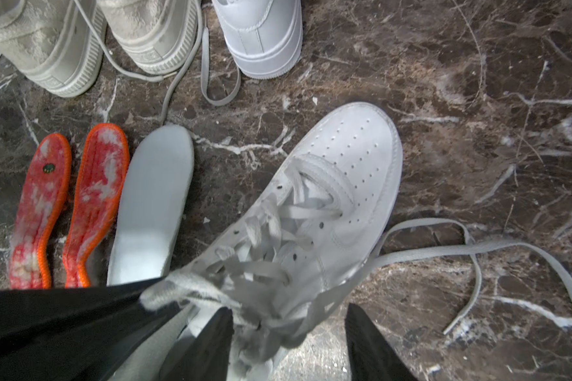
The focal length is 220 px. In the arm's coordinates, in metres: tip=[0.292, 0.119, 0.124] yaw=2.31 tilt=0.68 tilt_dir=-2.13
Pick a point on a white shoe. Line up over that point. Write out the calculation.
White shoe: pixel (153, 20)
Spot straight below the gripper: (298, 297)
Gap right in the image ≈ -0.151 m
Gap up in the image ≈ 0.231 m
Image right, in the arm's axes = (cos(yaw), sin(yaw)) = (cos(2.31), sin(2.31)) = (-0.674, 0.739)
Image up, in the arm's axes = (-sin(yaw), cos(yaw)) = (-0.739, -0.674)
Move = gap right × image right + gap up × image up = -0.151 × (-0.674, 0.739) + 0.231 × (-0.739, -0.674) = (-0.069, -0.267) m
New position = tip + move = (0.292, 0.119) + (-0.069, -0.267) = (0.223, -0.148) m
Length of the move = √((-0.069)² + (-0.267)²) = 0.276 m
Lined up to begin with (within 0.02 m)? 0.276 ≥ 0.02, so no
